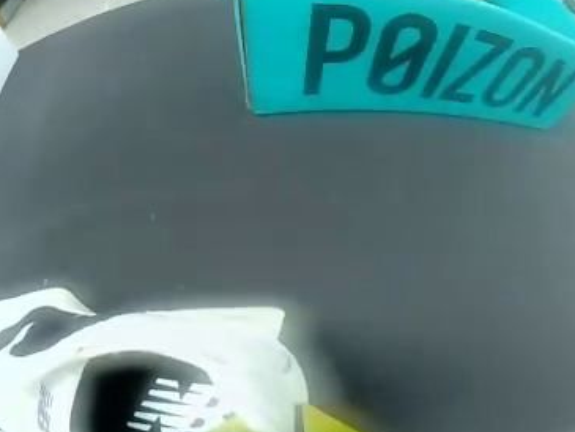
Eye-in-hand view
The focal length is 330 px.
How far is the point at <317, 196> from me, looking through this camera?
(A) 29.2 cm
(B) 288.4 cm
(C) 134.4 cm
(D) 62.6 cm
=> (A)
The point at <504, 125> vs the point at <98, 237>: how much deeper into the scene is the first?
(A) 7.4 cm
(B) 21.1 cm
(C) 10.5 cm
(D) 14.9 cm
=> (A)
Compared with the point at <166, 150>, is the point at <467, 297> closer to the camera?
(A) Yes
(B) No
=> (A)
